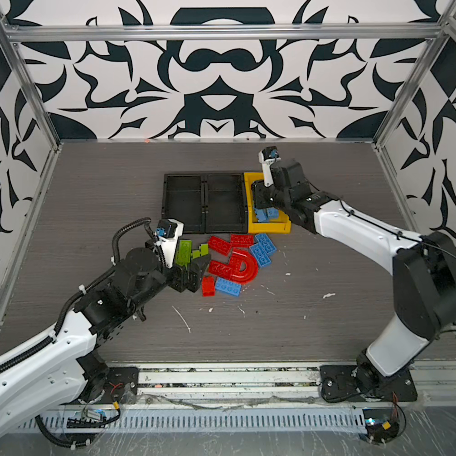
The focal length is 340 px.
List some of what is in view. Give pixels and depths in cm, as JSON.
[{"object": "red lego brick", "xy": [215, 244], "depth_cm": 95.7}]
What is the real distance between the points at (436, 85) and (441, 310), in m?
0.78
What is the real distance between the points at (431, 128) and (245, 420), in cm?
93.1
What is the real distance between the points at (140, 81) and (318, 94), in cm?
59.6
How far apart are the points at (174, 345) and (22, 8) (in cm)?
95.1
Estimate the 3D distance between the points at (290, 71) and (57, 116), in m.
0.80
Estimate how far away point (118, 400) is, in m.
0.73
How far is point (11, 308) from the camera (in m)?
0.88
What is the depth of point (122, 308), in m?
0.61
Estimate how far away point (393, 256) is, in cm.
48.4
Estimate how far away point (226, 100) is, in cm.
116.5
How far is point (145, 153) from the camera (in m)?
1.24
